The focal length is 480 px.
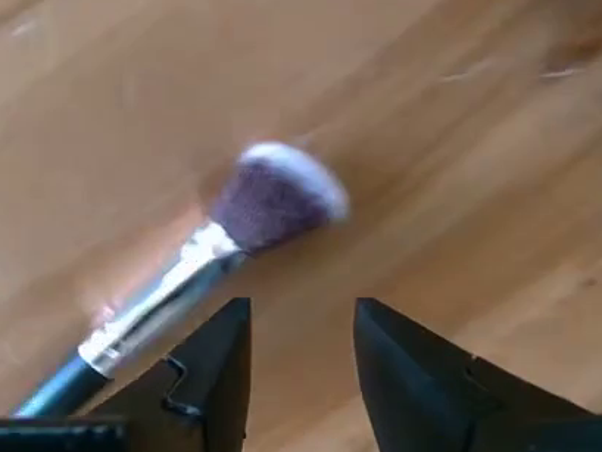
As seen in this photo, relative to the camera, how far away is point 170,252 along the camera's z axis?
0.405 feet

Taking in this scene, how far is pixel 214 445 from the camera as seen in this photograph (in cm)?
6.1

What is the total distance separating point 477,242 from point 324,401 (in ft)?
0.221

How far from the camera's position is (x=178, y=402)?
0.194ft

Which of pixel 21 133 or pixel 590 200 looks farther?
pixel 590 200

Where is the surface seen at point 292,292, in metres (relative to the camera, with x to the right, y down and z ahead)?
(-0.003, 0.019, 0.136)

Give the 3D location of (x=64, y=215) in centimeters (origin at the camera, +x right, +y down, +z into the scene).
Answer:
(-5.9, -0.3, 11.5)

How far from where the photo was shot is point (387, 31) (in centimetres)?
12.4

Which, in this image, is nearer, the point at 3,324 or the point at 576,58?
the point at 3,324

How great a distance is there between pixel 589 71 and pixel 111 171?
134 mm

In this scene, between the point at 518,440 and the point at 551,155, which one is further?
the point at 551,155

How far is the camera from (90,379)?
0.398ft

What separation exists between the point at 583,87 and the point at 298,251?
0.094m

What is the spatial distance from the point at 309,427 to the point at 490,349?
6.4 cm

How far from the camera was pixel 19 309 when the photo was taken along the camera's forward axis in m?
0.118

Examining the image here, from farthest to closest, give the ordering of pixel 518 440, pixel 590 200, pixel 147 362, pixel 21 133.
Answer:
pixel 590 200 > pixel 147 362 > pixel 21 133 > pixel 518 440

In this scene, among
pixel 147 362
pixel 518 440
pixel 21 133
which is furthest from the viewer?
pixel 147 362

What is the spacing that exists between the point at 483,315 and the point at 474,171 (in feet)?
0.154

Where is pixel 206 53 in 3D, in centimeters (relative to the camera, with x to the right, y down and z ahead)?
(-2.3, -4.1, 11.4)

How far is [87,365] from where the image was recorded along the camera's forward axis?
0.120m

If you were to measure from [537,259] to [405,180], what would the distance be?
0.054 m

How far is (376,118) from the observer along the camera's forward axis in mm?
129

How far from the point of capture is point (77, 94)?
108mm
